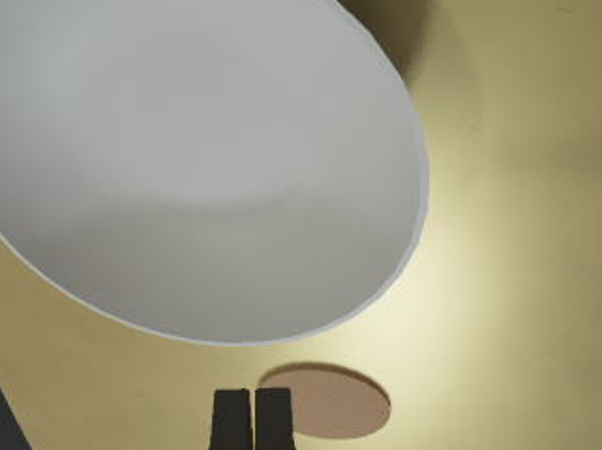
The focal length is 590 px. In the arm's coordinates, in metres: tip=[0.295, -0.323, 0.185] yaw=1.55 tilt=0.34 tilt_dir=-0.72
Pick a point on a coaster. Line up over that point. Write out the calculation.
Coaster: pixel (332, 402)
Where the gripper would land: (329, 99)
Error right in the picture ≈ 0.011 m
Error up in the picture ≈ -0.223 m
Picture right, in the arm's axes = (cos(yaw), sin(yaw)) = (cos(1.55), sin(1.55)) = (0.021, 1.000)
Picture up, in the arm's axes = (-sin(yaw), cos(yaw)) = (-1.000, 0.021)
Move = error right × picture right + error up × picture up = 0.011 × (0.021, 1.000) + (-0.223) × (-1.000, 0.021) = (0.223, 0.006) m
New position = tip + move = (0.295, -0.323) + (0.223, 0.006) = (0.518, -0.317) m
Distance to move = √(0.223² + 0.006²) = 0.223 m
Lined up before moving (within 0.02 m)? 0.223 ≥ 0.02, so no
